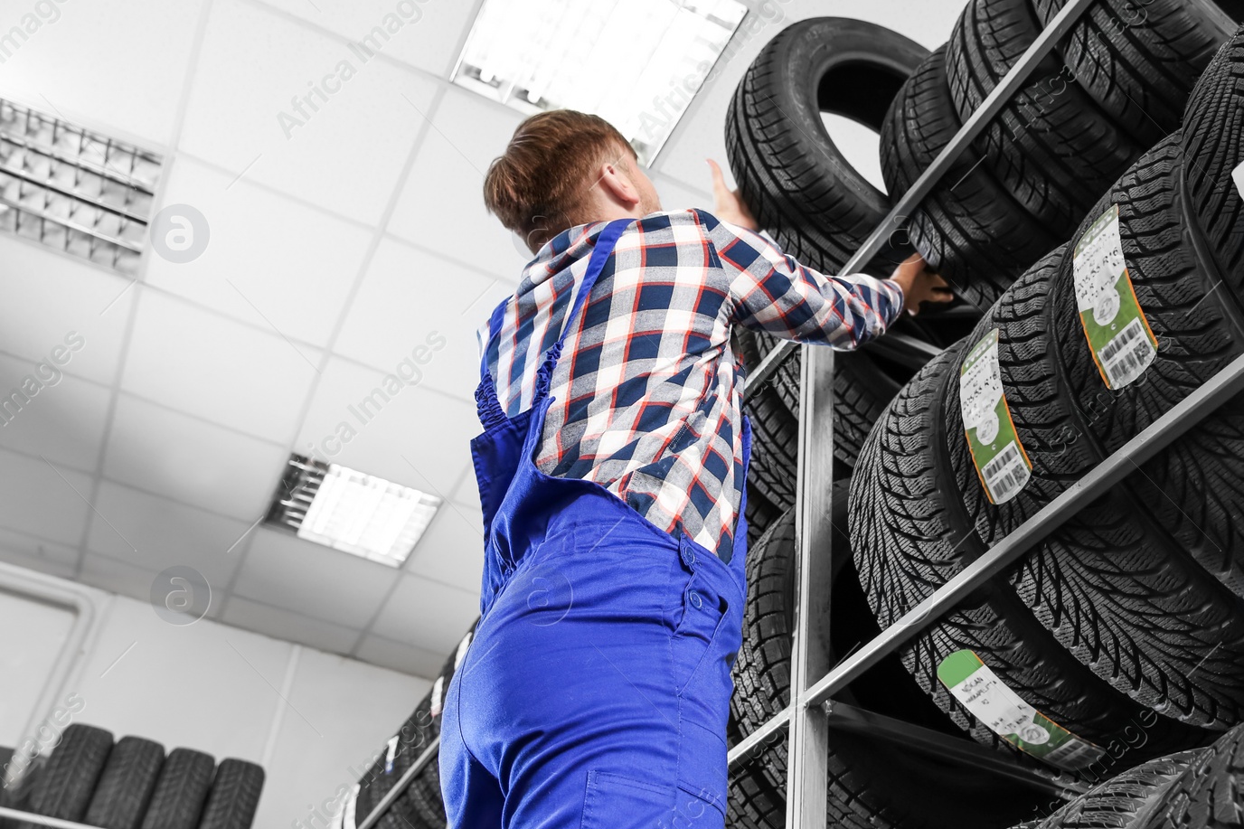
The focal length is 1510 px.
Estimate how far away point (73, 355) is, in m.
5.23
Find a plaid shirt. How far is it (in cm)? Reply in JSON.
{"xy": [665, 357], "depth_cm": 192.5}
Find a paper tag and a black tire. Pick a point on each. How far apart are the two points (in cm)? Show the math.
Paper tag: pixel (1111, 305), depth ~ 175.3 cm
Black tire: pixel (1118, 541), depth ~ 175.6 cm
Gap across the image ~ 27.4 cm
Depth gap = 175.6 - 175.3 = 0.3 cm
Distance = sqrt(gap across the image**2 + depth gap**2) = sqrt(27.4**2 + 0.3**2) = 27.4 cm
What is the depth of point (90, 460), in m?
5.81
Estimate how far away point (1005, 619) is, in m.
1.91
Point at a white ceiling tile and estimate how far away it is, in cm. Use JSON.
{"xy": [325, 133], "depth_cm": 424.2}
